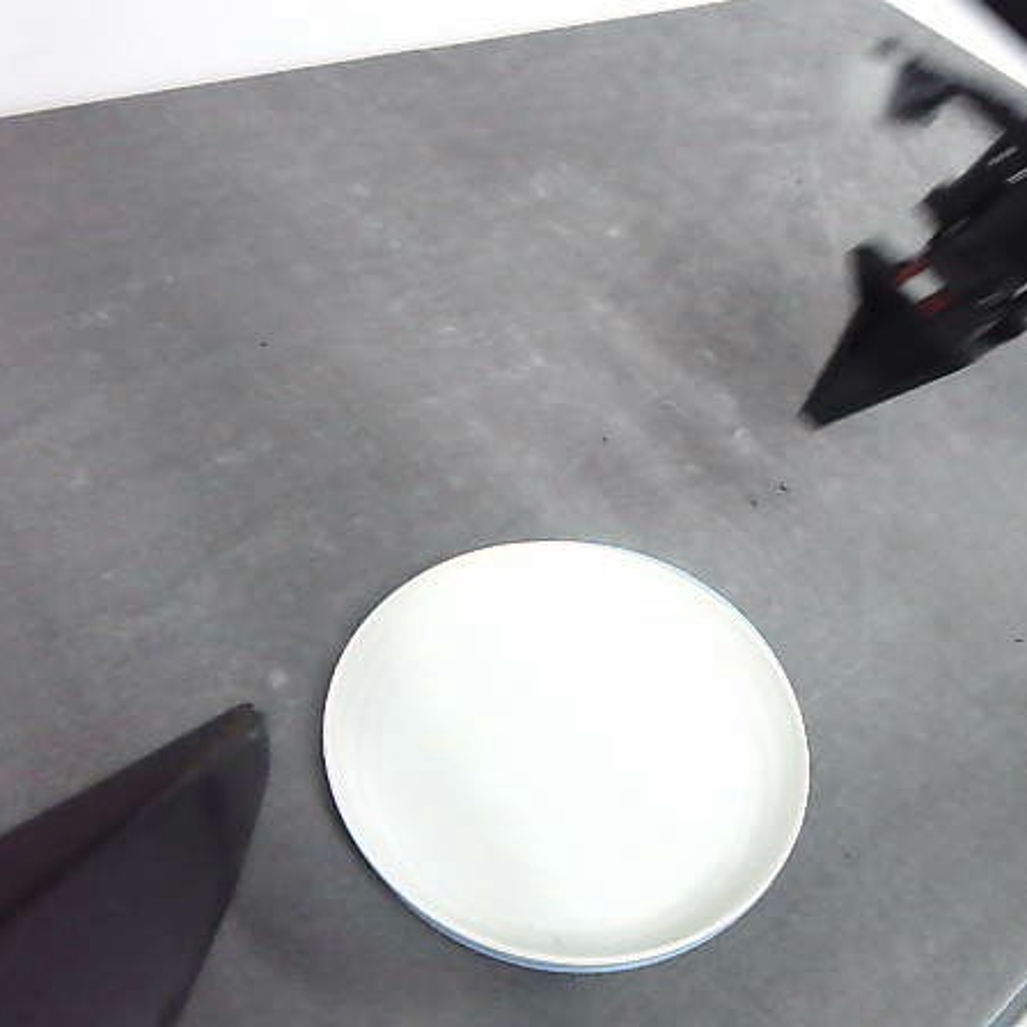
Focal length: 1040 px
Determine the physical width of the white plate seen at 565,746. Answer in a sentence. The physical width of the white plate seen at 565,746 comes out to 20.7 cm.
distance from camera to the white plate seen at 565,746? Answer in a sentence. The depth of the white plate seen at 565,746 is 46.3 cm.
